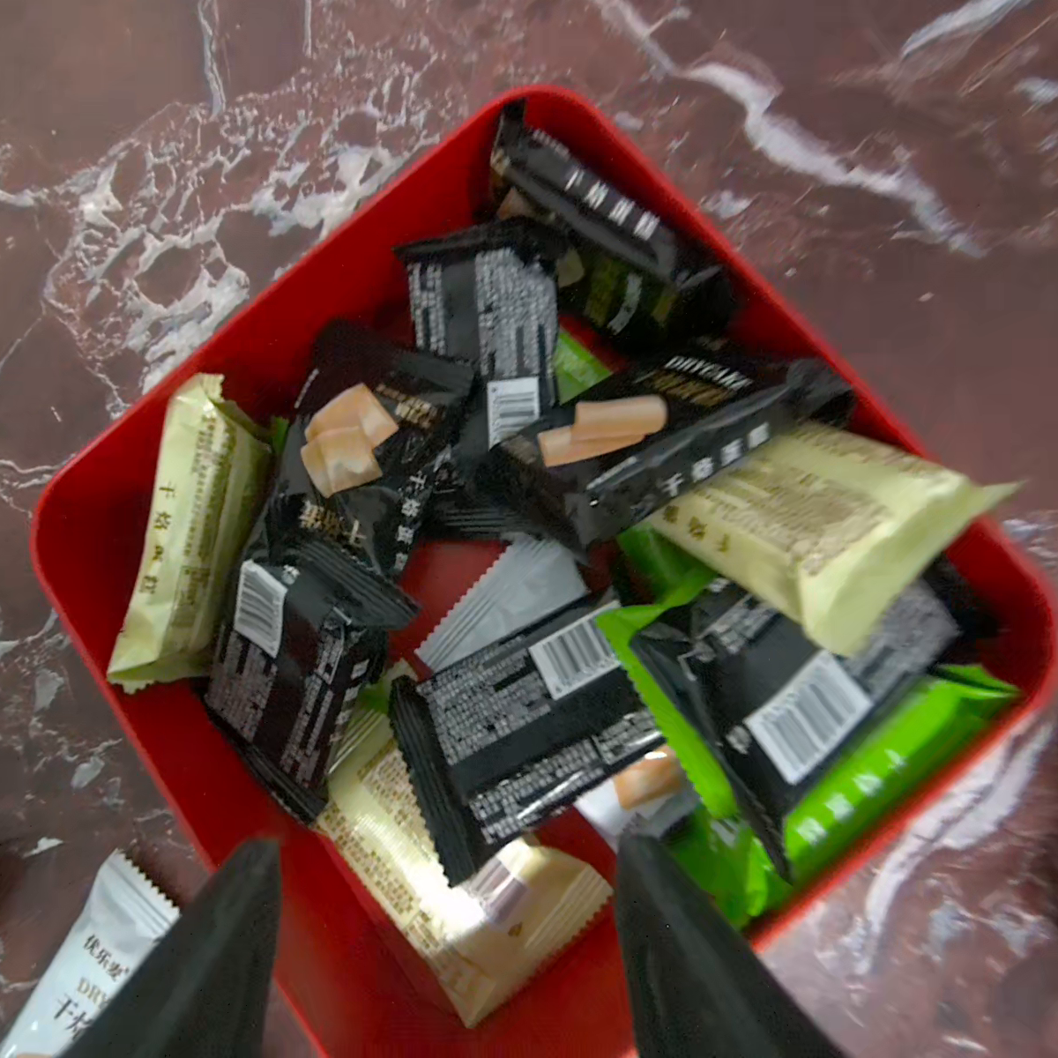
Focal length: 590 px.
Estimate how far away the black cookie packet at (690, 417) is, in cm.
13.8
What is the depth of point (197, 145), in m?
0.234
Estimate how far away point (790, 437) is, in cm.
14.5
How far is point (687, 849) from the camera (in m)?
0.159
